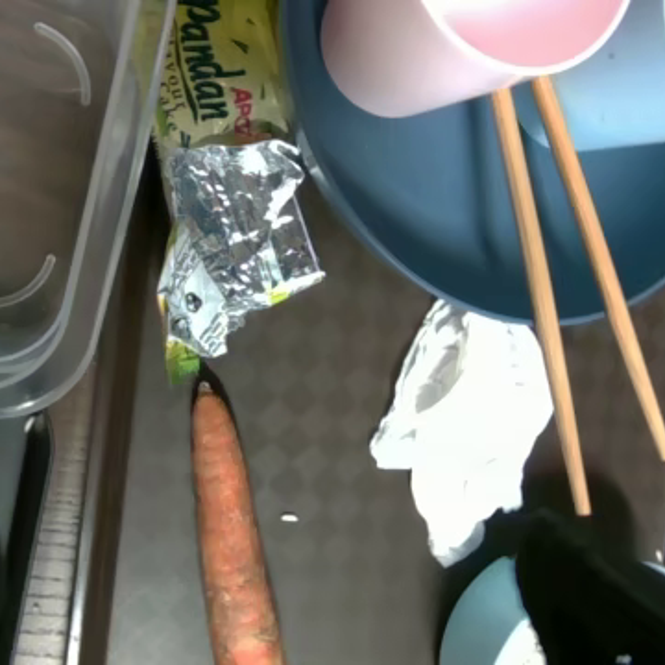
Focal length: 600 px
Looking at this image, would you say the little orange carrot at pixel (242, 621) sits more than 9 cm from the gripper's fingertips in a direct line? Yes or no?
Yes.
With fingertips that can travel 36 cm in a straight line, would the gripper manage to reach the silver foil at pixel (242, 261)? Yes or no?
Yes.
